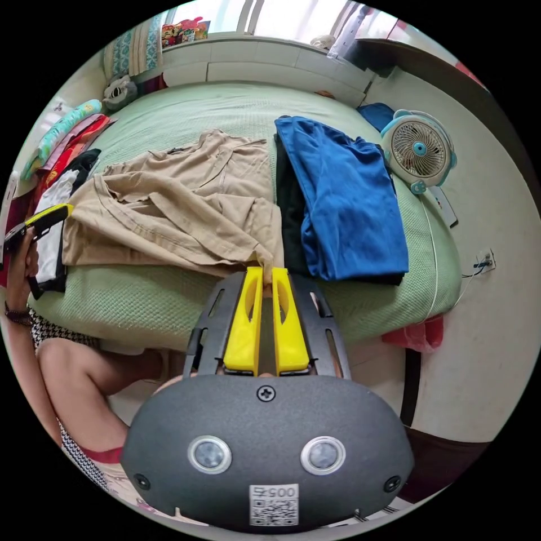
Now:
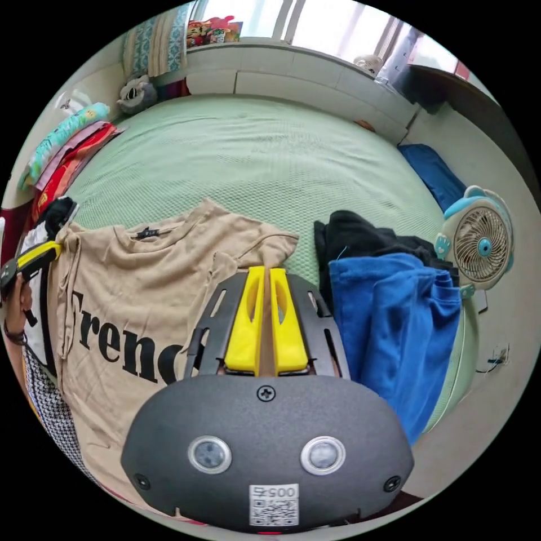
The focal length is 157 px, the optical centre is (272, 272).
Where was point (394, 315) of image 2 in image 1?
[303, 126]
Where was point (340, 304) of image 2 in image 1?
[279, 131]
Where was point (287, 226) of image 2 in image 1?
[257, 137]
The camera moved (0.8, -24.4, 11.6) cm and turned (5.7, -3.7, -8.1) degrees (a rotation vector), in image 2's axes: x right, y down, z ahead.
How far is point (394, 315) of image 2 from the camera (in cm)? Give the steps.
Match in image 1: (303, 126)
Lens distortion: too large to triangulate
Estimated depth ≈ 9.2 cm
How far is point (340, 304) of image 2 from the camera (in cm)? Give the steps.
Match in image 1: (279, 131)
Lens distortion: too large to triangulate
Estimated depth ≈ 11.4 cm
